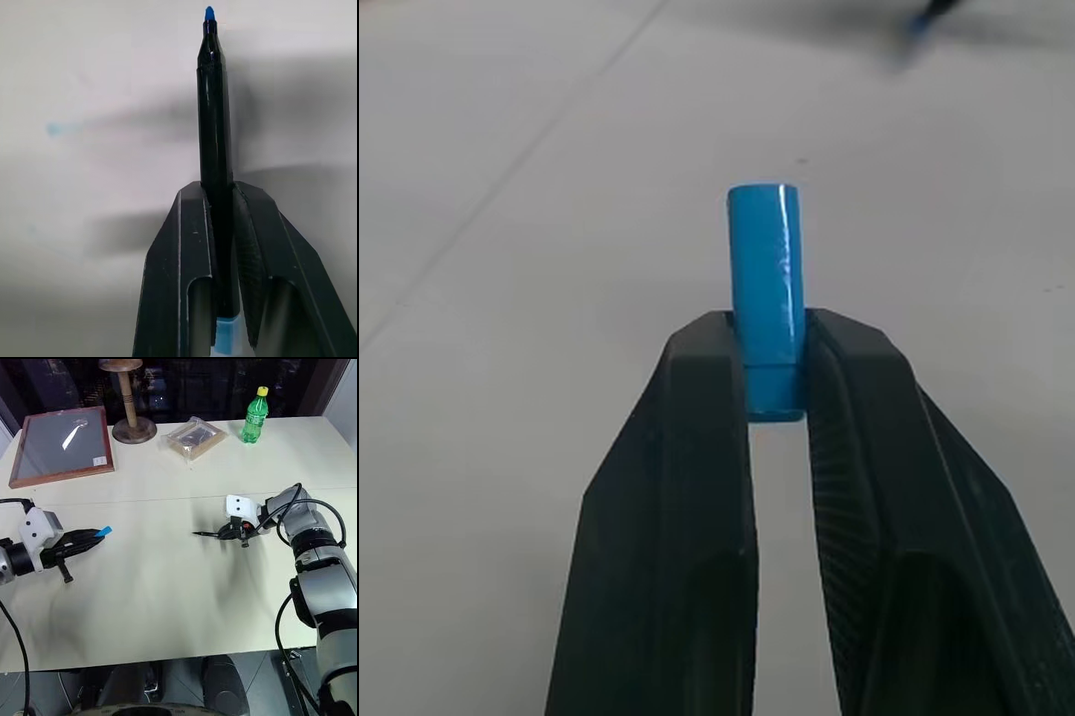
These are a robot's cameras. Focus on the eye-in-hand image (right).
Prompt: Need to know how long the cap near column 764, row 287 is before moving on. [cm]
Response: About 3 cm

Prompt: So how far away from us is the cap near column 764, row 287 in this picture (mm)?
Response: About 97 mm

